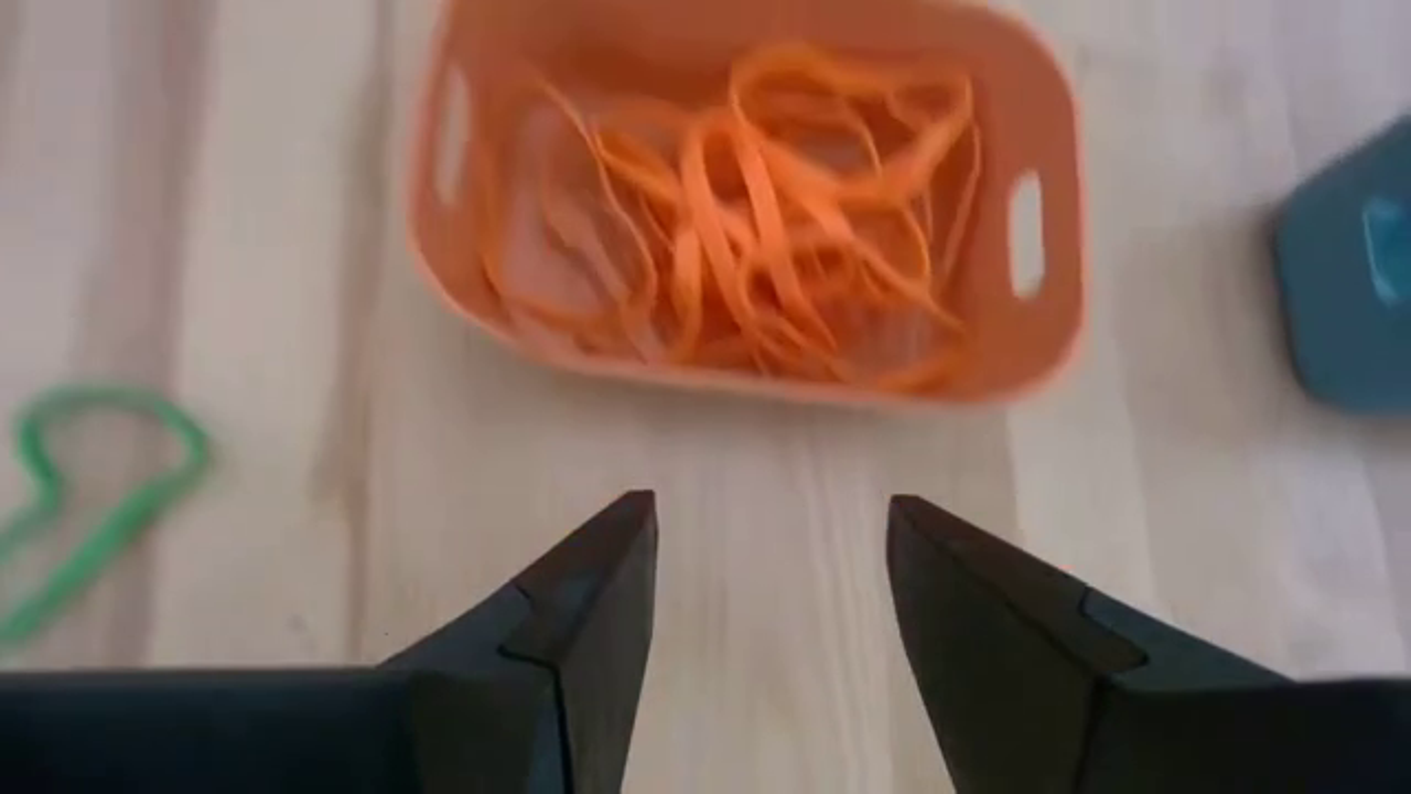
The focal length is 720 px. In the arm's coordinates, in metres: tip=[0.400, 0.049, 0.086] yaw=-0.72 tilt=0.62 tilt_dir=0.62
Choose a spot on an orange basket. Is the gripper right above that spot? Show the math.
Orange basket: at (644, 47)
Going straight down, the gripper lands at: (691, 546)
Error right in the picture ≈ -0.018 m
Error up in the picture ≈ 0.132 m
Picture right, in the arm's axes = (cos(yaw), sin(yaw)) = (cos(-0.72), sin(-0.72)) = (0.752, -0.659)
Picture up, in the arm's axes = (-sin(yaw), cos(yaw)) = (0.659, 0.752)
Move = error right × picture right + error up × picture up = -0.018 × (0.752, -0.659) + 0.132 × (0.659, 0.752) = (0.073, 0.111) m
Target = tip + move = (0.400, 0.049) + (0.073, 0.111) = (0.473, 0.160) m
Distance to move = √(0.073² + 0.111²) = 0.133 m
Lined up (within 0.02 m)? 0.133 ≥ 0.02, so no
